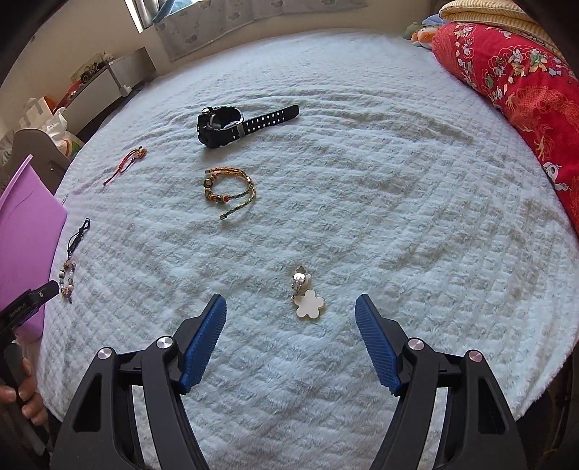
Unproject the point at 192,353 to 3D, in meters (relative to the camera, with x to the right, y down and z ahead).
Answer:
(-0.037, 0.040, 0.072)

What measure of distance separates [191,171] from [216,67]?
0.633 metres

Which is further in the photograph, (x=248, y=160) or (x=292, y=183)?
(x=248, y=160)

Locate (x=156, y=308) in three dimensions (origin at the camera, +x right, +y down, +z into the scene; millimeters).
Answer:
(-117, 54, 162)

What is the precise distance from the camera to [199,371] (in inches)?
2.89

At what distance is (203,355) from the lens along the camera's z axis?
0.263 feet

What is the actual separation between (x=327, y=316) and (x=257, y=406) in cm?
7.7

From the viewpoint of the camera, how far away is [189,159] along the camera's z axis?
0.848ft

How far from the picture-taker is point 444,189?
0.553 ft

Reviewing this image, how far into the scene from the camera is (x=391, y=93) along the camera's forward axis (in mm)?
276

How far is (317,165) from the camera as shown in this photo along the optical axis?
0.208 metres

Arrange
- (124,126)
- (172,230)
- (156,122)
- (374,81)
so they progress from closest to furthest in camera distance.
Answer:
1. (172,230)
2. (374,81)
3. (156,122)
4. (124,126)

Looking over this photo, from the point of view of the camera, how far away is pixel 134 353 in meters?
0.068

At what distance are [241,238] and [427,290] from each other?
0.490 ft

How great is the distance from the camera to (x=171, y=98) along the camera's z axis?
1.520 ft

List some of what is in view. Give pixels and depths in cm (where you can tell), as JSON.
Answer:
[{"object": "watch", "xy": [232, 121]}, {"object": "red patterned pillow", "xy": [518, 94]}, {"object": "white flower-shaped earring", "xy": [308, 295], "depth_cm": 14.7}, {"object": "red string bracelet", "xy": [127, 163]}, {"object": "braided bracelet", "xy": [230, 190]}]

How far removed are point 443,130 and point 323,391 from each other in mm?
313

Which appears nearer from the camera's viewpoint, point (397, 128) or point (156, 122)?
point (397, 128)
